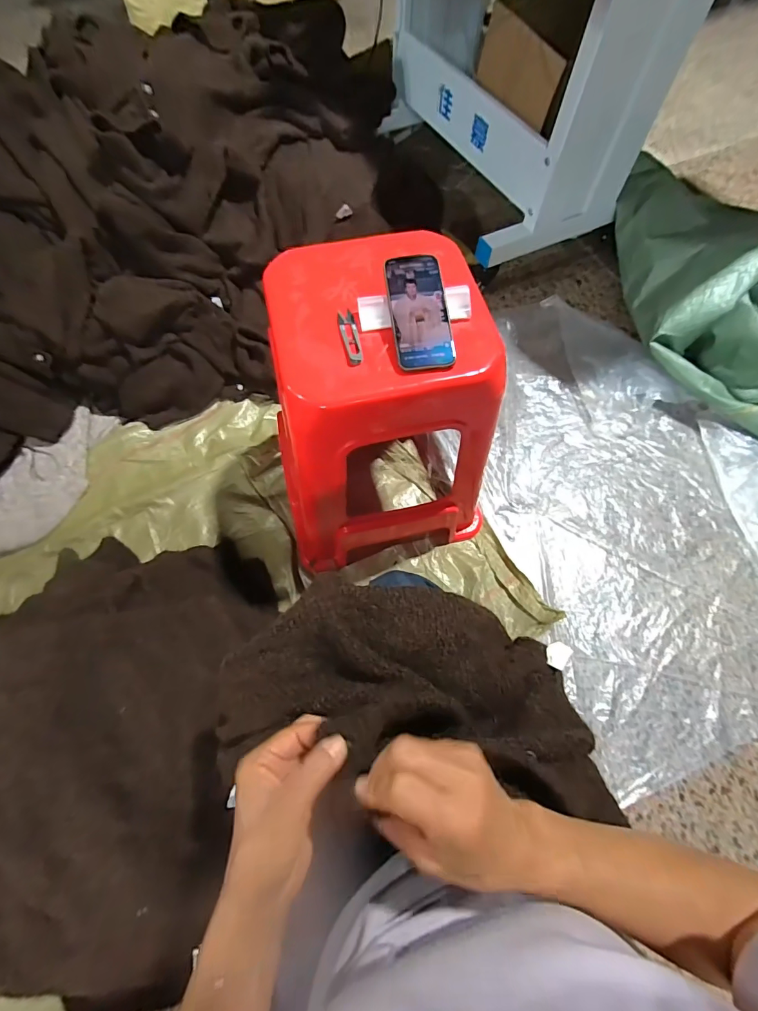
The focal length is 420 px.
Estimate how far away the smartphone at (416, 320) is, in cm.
54.7
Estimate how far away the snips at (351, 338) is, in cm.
55.8
